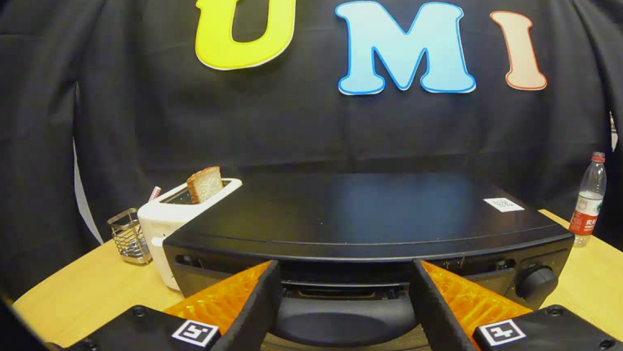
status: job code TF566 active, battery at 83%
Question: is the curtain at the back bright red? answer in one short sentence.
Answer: no, the curtain is black.

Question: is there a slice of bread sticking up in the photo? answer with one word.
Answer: yes

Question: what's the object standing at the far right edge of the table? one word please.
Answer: bottle

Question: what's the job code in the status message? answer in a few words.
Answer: job code TF566

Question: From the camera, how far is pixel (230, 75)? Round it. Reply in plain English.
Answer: Depth: 60 centimetres.

